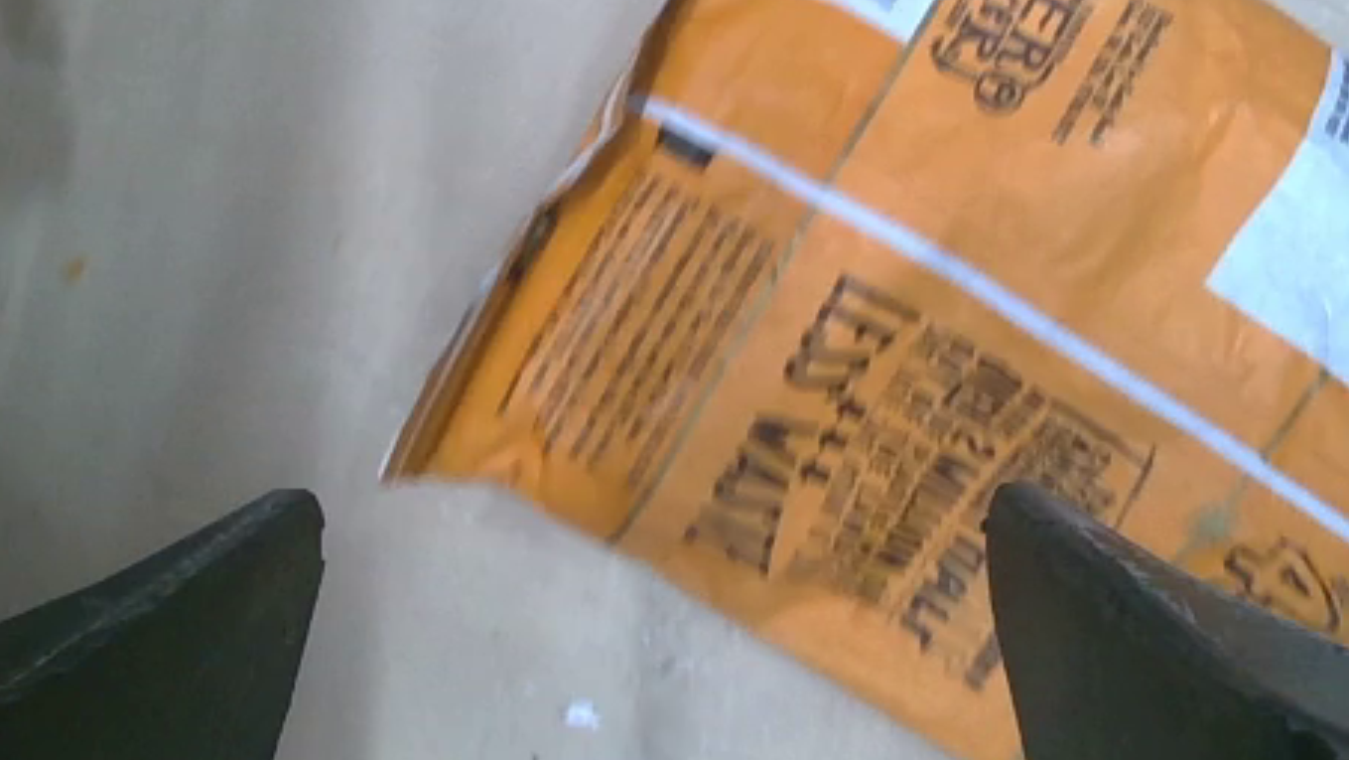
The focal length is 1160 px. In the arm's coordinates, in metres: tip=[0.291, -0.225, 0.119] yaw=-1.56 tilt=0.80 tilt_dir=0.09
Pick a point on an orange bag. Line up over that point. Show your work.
Orange bag: at (960, 198)
Spot straight below the gripper: (693, 441)
Error right in the picture ≈ 0.048 m
Error up in the picture ≈ 0.044 m
Picture right, in the arm's axes = (cos(yaw), sin(yaw)) = (cos(-1.56), sin(-1.56)) = (0.011, -1.000)
Picture up, in the arm's axes = (-sin(yaw), cos(yaw)) = (1.000, 0.011)
Move = error right × picture right + error up × picture up = 0.048 × (0.011, -1.000) + 0.044 × (1.000, 0.011) = (0.045, -0.048) m
Goal = tip + move = (0.291, -0.225) + (0.045, -0.048) = (0.336, -0.273) m
Length of the move = √(0.045² + (-0.048)²) = 0.066 m
Lined up before moving (within 0.02 m)? 0.066 ≥ 0.02, so no
